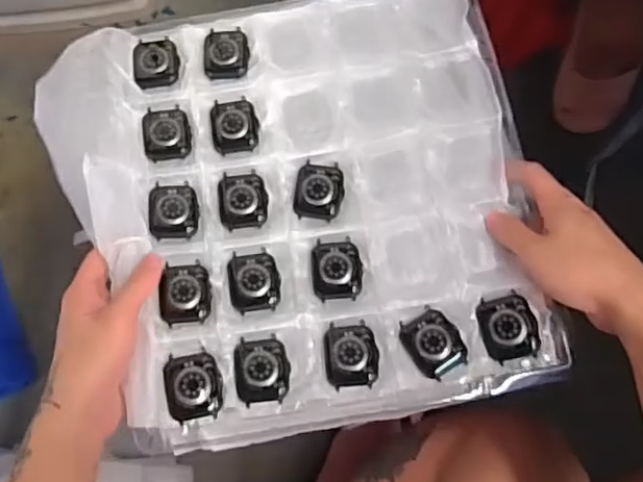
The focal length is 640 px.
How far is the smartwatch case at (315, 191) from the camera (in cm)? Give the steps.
Edges: (318, 164), (319, 220)
Real size ≈ 4.4 cm
Size in the image = √((319 - 318)² + (220 - 164)²) = 56 px
Distance = focal length × real size / size in the image = 640 × 4.4 / 56 = 50.3 cm
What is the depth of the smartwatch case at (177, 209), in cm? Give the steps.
Edges: (173, 185), (173, 238)
Real size ≈ 4.1 cm
Size in the image = 238 - 185 = 53 px
Distance = focal length × real size / size in the image = 640 × 4.1 / 53 = 49.5 cm
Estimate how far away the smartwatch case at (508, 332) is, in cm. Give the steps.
Edges: (501, 296), (517, 359)
Real size ≈ 4.6 cm
Size in the image = √((517 - 501)² + (359 - 296)²) = 65 px
Distance = focal length × real size / size in the image = 640 × 4.6 / 65 = 45.3 cm
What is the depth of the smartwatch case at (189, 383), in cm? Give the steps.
Edges: (192, 354), (192, 420)
Real size ≈ 4.7 cm
Size in the image = 420 - 354 = 66 px
Distance = focal length × real size / size in the image = 640 × 4.7 / 66 = 45.6 cm
